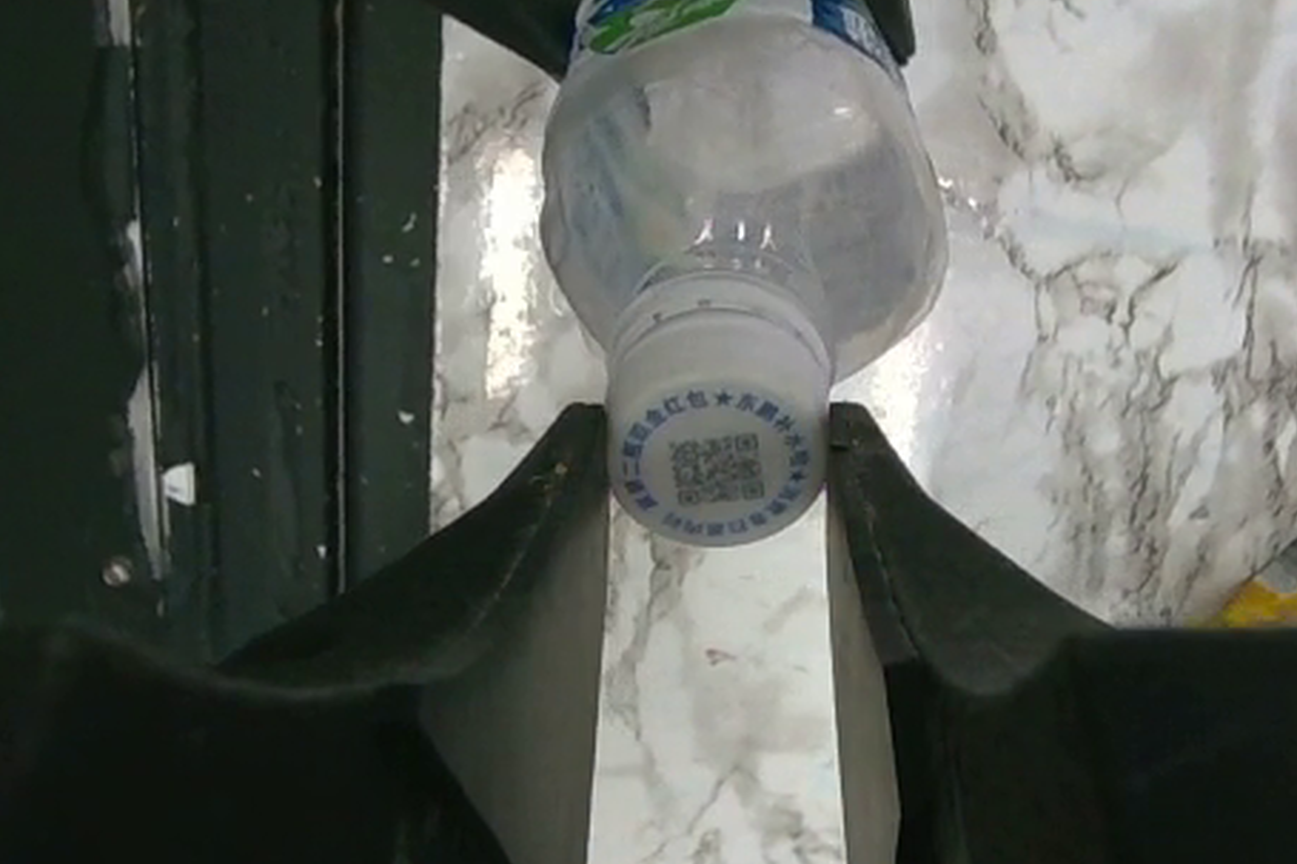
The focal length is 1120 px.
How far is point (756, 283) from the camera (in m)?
0.150
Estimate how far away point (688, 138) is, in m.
0.169
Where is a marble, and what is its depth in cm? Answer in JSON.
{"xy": [1289, 81], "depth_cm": 35.6}
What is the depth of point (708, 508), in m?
0.144
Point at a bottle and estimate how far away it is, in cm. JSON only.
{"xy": [739, 223], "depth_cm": 16.7}
